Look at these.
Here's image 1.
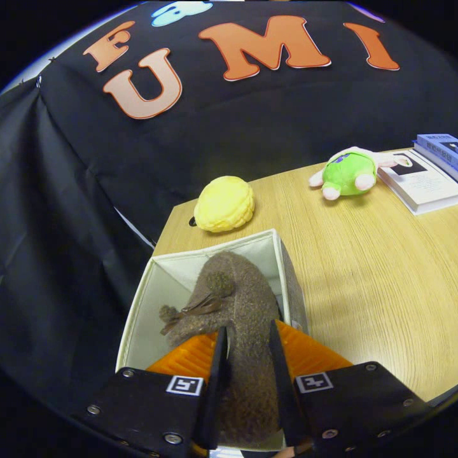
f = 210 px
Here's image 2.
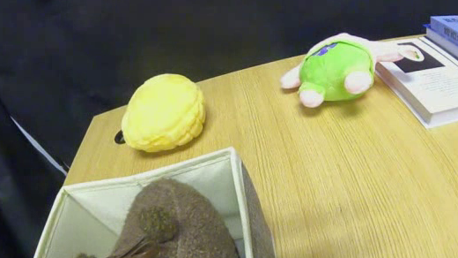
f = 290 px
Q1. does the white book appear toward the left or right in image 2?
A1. right

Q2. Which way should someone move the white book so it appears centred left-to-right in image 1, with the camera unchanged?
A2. left

